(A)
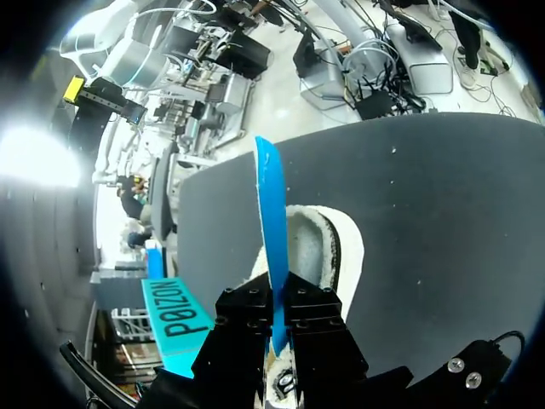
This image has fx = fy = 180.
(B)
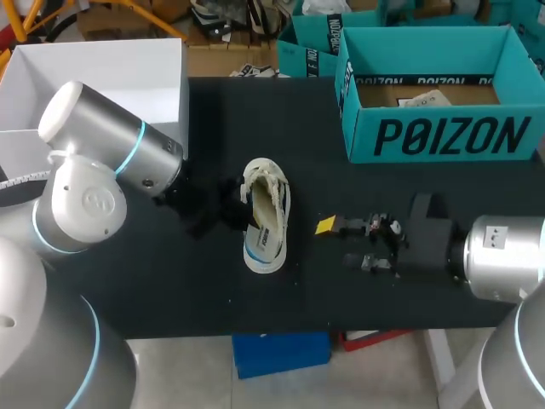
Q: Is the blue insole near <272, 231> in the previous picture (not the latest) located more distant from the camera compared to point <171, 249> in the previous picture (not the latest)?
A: No.
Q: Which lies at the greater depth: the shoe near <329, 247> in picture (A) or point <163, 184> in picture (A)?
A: Point <163, 184> in picture (A) is deeper.
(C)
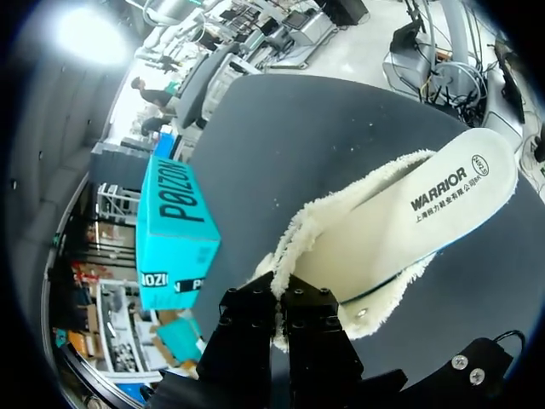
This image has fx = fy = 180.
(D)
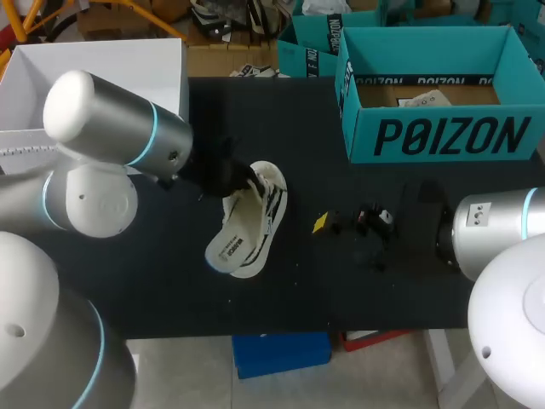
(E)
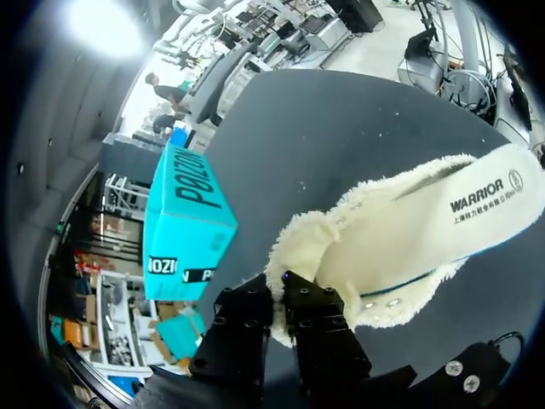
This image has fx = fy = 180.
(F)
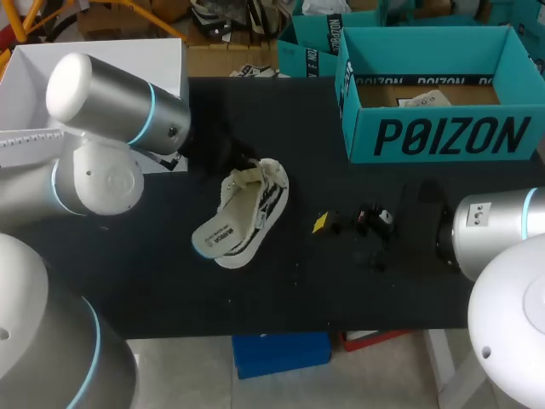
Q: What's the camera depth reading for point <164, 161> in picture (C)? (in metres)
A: That's 0.494 m.
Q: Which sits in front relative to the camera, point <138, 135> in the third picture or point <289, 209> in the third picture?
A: It looks like point <289, 209> in the third picture is nearer.
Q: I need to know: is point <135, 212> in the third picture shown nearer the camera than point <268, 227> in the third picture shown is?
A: No.
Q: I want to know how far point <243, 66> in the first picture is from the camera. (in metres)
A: I'd estimate 1.482 m.
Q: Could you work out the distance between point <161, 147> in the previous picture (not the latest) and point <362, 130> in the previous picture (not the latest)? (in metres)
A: That's roughly 1.853 m.
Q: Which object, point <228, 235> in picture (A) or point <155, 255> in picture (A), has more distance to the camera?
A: Point <155, 255> in picture (A).
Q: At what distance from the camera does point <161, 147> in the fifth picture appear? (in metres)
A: Depth: 1.445 m.
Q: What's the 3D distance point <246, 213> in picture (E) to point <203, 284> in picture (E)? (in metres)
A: Somewhere around 0.231 m.
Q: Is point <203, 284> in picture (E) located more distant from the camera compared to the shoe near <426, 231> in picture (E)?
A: Yes.
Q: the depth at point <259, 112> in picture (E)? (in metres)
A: 0.407 m from the camera.
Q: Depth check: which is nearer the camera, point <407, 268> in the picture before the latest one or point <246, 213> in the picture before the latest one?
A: Point <407, 268> in the picture before the latest one is nearer.
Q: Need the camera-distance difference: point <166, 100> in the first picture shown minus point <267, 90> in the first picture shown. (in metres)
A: 1.016 m, approximately.
